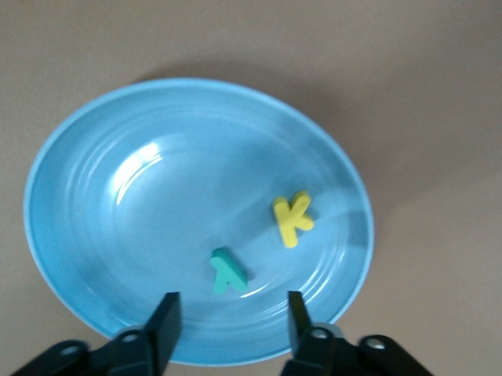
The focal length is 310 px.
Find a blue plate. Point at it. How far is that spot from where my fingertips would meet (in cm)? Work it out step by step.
Where the fingertips would meet: at (234, 306), depth: about 16.4 cm
Blue plate: at (166, 172), depth: about 17.3 cm
Forward = object depth - fingertip depth = 17.3 - 16.4 = 0.9 cm
Right of the fingertips: about -3.9 cm
Down from the fingertips: about -7.3 cm
Distance = sqrt(forward^2 + right^2 + down^2) = sqrt(0.9^2 + (-3.9)^2 + (-7.3)^2) = 8.3 cm
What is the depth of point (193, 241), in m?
0.195
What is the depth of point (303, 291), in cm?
20.5
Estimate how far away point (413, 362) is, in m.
0.096
